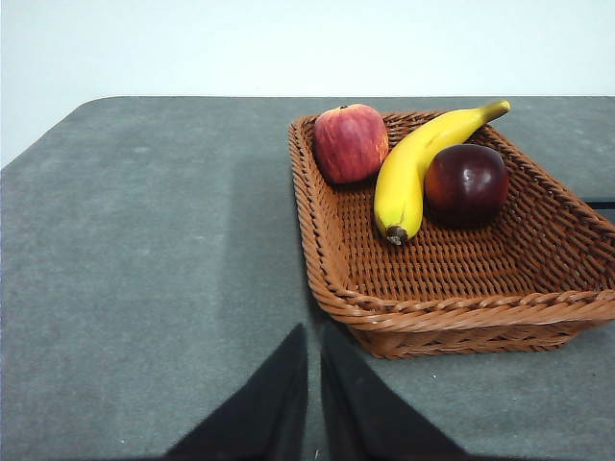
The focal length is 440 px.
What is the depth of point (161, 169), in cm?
47.4
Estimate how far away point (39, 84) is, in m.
0.67
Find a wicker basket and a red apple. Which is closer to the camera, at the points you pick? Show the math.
Wicker basket: at (522, 282), depth ≈ 31.0 cm
Red apple: at (351, 138), depth ≈ 38.1 cm
Compare the depths: 31.0 < 38.1
Answer: wicker basket
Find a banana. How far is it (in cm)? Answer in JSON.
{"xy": [398, 199], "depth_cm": 33.6}
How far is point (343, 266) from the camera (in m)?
0.31
